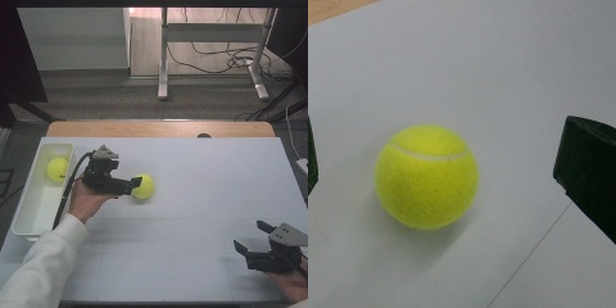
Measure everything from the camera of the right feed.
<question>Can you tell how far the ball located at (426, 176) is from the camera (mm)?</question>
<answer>Maybe 150 millimetres.</answer>
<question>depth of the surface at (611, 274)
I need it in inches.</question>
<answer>About 8.6 inches.</answer>
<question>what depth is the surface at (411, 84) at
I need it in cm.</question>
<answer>Roughly 26.3 centimetres.</answer>
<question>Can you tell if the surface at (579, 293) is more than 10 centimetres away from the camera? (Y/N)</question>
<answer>Y</answer>
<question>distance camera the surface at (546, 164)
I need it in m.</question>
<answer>Roughly 0.256 metres.</answer>
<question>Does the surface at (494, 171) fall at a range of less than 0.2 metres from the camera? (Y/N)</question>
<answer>N</answer>
